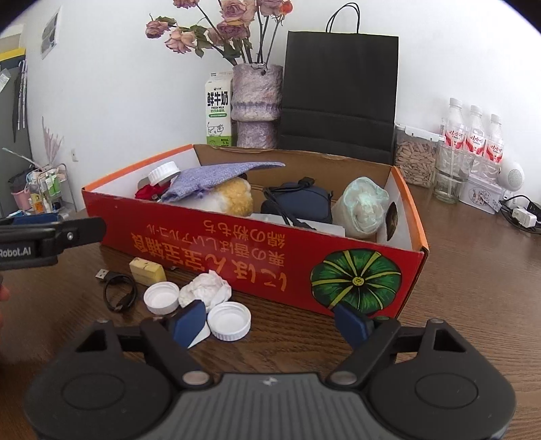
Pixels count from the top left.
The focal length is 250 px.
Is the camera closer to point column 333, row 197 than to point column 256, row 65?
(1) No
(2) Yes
2

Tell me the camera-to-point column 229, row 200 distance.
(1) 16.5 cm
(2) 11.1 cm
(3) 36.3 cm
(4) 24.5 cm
4

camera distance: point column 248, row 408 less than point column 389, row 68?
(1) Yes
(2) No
1

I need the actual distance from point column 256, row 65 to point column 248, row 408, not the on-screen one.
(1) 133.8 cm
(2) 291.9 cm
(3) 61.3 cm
3

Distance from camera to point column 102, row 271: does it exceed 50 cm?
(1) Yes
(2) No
2

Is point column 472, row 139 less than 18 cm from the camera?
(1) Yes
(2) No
2

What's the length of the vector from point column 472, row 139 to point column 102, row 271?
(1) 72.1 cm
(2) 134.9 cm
1

